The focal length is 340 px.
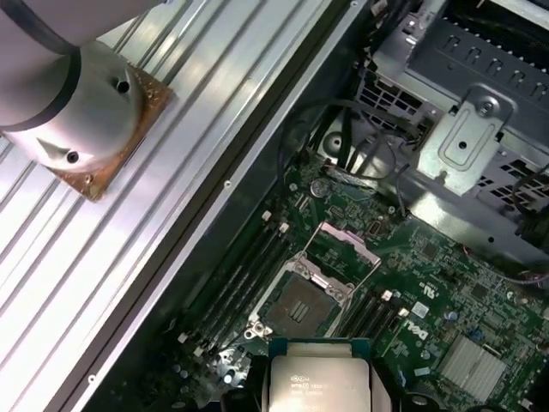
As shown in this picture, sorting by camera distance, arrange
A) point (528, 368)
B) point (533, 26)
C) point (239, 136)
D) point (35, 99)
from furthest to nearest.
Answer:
point (528, 368) > point (35, 99) > point (533, 26) > point (239, 136)

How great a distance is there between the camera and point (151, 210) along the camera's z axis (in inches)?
15.25

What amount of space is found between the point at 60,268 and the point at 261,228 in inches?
9.40

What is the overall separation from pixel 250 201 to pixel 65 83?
0.189 meters

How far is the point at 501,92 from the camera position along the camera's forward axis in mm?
264

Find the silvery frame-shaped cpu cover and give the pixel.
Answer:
(347, 245)

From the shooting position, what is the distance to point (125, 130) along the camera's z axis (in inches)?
14.62

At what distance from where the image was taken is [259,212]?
1.143 feet

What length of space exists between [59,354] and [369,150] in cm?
40.7

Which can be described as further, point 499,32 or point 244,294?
point 244,294

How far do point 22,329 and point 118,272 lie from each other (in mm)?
126

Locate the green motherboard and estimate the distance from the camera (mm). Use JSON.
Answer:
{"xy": [438, 284], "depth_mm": 328}

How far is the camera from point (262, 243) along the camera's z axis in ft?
1.125

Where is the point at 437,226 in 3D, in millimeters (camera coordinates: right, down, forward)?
(167, 17, 349)

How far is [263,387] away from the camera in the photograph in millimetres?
130

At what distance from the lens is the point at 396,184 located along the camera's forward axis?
0.353m

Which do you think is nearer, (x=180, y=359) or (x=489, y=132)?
(x=489, y=132)

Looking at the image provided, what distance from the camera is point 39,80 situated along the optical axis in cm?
27.2

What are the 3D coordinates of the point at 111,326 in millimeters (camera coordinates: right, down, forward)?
(-96, 69, 199)
